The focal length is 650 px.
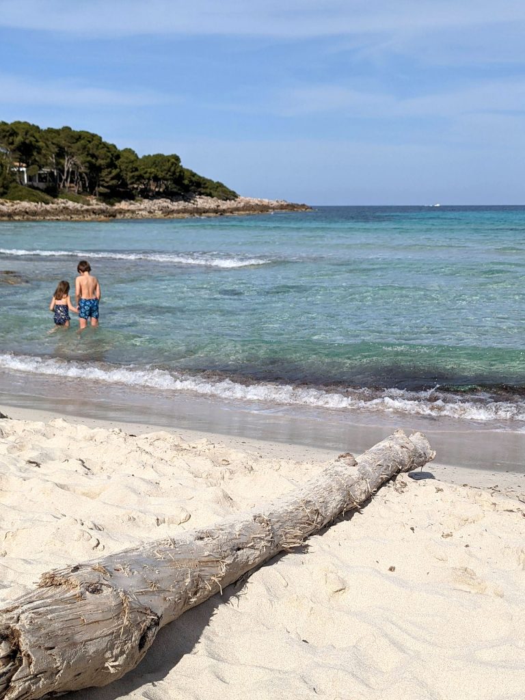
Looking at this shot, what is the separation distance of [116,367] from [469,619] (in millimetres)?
7232

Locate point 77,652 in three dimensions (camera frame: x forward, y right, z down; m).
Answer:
(2.31, -0.65, 1.07)

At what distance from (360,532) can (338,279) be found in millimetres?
15303

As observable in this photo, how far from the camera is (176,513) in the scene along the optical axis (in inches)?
164

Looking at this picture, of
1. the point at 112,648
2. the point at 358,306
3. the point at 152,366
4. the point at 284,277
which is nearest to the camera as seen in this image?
the point at 112,648

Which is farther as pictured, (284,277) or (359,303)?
(284,277)

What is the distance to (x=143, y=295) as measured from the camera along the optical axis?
16.1 metres

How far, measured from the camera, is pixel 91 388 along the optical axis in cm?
866

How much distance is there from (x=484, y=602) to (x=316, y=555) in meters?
0.92

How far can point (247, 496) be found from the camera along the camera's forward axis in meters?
4.68

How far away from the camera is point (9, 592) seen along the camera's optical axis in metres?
2.94

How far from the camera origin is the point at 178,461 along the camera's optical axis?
533 centimetres

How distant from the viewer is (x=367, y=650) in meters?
2.92

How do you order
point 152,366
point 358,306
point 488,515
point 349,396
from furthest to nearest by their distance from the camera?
point 358,306
point 152,366
point 349,396
point 488,515

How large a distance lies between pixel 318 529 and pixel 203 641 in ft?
4.32

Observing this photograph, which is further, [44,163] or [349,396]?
[44,163]

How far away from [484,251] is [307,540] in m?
26.4

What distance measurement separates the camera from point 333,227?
5109 centimetres

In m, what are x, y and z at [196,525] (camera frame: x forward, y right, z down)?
(4.02, -0.41, 1.08)

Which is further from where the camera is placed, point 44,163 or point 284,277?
point 44,163

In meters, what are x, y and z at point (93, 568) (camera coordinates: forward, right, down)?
(2.66, -0.69, 0.89)

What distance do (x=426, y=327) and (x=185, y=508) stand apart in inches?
335

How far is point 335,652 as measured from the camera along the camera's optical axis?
9.50ft
